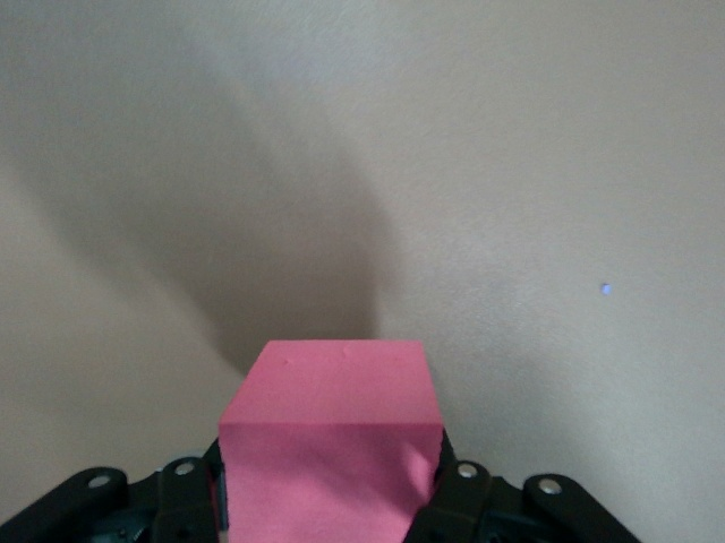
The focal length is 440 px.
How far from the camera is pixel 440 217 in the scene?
19.9cm

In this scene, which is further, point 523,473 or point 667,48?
point 523,473

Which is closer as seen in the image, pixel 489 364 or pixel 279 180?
pixel 279 180

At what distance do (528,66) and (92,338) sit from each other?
236 millimetres

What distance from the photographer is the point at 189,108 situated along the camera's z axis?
7.27 inches

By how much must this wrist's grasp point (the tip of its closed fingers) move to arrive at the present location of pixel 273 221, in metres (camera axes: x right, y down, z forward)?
(-0.031, -0.087, 0.034)

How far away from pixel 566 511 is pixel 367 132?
153 mm

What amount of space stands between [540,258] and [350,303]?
92 millimetres

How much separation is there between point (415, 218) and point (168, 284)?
11.9 centimetres

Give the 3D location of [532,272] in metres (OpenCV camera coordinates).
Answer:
(0.079, -0.002, 0.206)

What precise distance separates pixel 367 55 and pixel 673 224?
15.8 cm

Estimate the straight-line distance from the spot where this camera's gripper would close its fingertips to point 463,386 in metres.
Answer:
0.084

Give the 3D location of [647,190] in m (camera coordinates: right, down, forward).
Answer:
(0.127, -0.039, 0.197)

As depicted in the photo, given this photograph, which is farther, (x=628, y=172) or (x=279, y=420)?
(x=628, y=172)

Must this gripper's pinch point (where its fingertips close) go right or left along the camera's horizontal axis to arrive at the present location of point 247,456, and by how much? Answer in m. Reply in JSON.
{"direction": "left", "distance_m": 0.021}

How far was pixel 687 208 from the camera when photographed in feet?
0.654

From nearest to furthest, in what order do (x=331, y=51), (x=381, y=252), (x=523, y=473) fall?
1. (x=331, y=51)
2. (x=381, y=252)
3. (x=523, y=473)

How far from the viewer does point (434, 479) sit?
0.119 m

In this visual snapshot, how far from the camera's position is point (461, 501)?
0.100m

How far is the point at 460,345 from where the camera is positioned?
216mm

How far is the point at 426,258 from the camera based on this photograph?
8.03 inches

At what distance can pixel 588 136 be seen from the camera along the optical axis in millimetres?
190

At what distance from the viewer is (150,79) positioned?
181mm

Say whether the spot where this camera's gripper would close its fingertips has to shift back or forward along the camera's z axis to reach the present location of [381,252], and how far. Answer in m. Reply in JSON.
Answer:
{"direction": "forward", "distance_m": 0.039}

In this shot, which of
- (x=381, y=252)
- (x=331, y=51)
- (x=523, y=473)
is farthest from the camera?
(x=523, y=473)

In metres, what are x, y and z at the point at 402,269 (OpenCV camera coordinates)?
(0.017, -0.003, 0.205)
